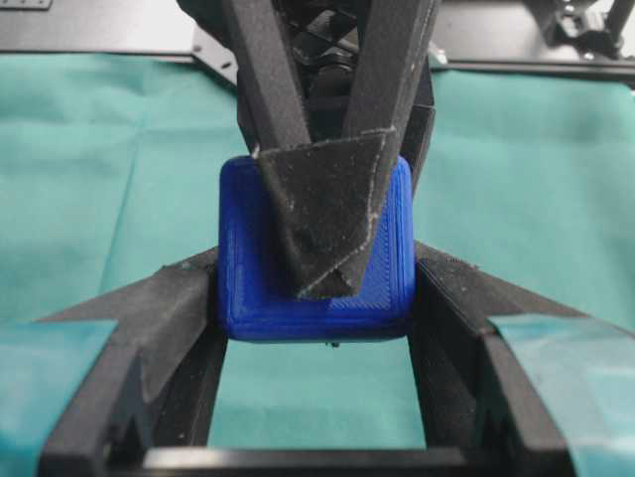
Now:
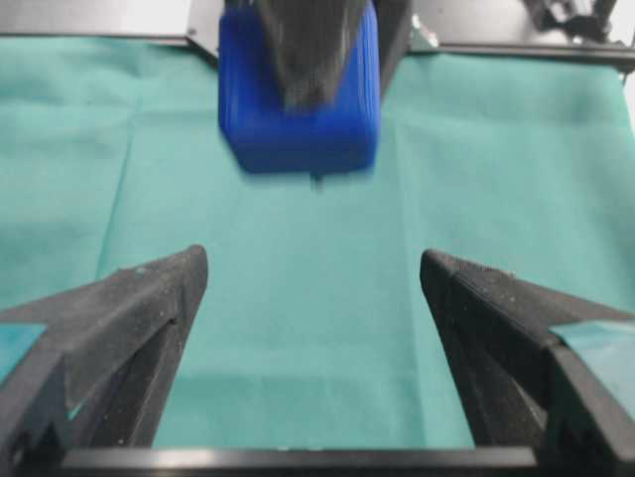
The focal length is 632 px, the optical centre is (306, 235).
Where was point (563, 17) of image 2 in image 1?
[574, 32]
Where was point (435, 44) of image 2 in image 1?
[443, 60]
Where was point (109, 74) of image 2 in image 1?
[113, 91]
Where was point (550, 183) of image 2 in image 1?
[559, 204]
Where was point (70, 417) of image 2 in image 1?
on the gripper
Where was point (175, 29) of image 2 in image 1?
[180, 46]
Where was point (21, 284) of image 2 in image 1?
[22, 308]
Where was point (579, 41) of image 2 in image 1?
[591, 57]
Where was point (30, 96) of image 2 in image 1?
[34, 115]
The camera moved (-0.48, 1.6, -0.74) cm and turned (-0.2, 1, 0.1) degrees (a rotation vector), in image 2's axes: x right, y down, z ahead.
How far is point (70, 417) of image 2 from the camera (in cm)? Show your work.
In image 1: it moves with the camera, so can't triangulate
Depth: about 9.0 cm
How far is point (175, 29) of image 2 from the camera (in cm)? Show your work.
In image 1: (180, 46)
Lens distortion: small
Corrected for the turn = (180, 46) rotated by (0.2, -1, -0.1) degrees = (168, 43)
Shift in y = 43 - 29 = 14 px
Pixels from centre = 43 - 235 = -192 px
Depth = (focal length * move down - pixels from centre * move ahead) / shift = (632 * 1.6 - (-192) * (-0.74)) / 14 = (1011.2 - 142.08) / 14 = 869.12 / 14 = 62.1 cm
